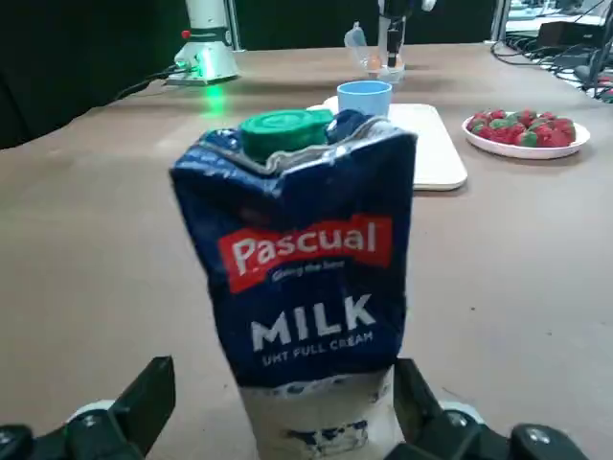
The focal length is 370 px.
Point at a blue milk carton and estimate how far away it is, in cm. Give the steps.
Location: (307, 279)
Edges: (208, 286), (405, 286)
Size in the image = 405 − 208 = 197 px
Actual size ≈ 6.3 cm
Distance from the camera = focal length × actual size / size in the image = 370 × 6.3 / 197 = 11.8 cm
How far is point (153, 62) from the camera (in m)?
1.160
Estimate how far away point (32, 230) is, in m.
0.457
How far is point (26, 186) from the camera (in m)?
0.572
